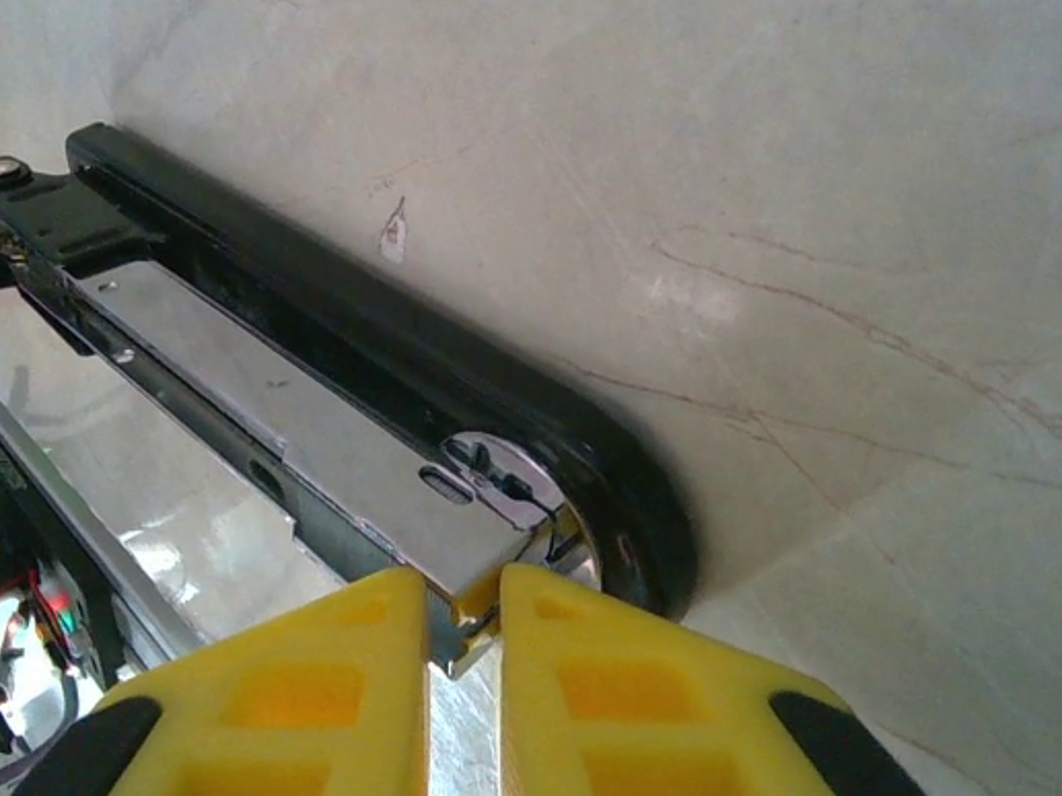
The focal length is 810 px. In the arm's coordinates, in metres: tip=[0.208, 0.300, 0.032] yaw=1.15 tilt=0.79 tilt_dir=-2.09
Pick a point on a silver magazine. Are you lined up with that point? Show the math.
Silver magazine: pixel (272, 395)
Where the gripper would land if it went straight down: (460, 609)
Error right in the picture ≈ -0.040 m
Error up in the picture ≈ 0.012 m
Picture right, in the arm's axes = (cos(yaw), sin(yaw)) = (cos(1.15), sin(1.15)) = (0.408, 0.913)
Picture up, in the arm's axes = (-sin(yaw), cos(yaw)) = (-0.913, 0.408)
Move = error right × picture right + error up × picture up = -0.040 × (0.408, 0.913) + 0.012 × (-0.913, 0.408) = (-0.027, -0.032) m
Target = tip + move = (0.208, 0.300) + (-0.027, -0.032) = (0.181, 0.268) m
Length of the move = √((-0.027)² + (-0.032)²) = 0.042 m
Lined up (within 0.02 m)? 0.042 ≥ 0.02, so no
